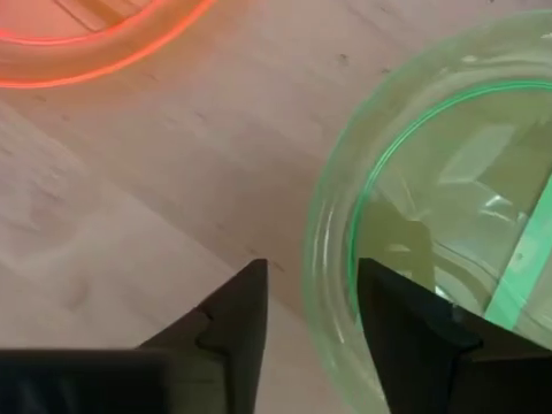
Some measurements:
In camera coordinates, the translucent lime plate at <504, 219> has a depth of 135 millimetres.
The photo places the spot at pixel <167, 79> at a depth of 127 millimetres.
Looking through the camera, the spot at pixel <536, 191> is about 135 millimetres away.
Relative to the camera, the spot at pixel <30, 89> sits at a depth of 126 millimetres.
The distance of the spot at pixel <536, 191> from the translucent lime plate at <504, 219> is about 16 millimetres.
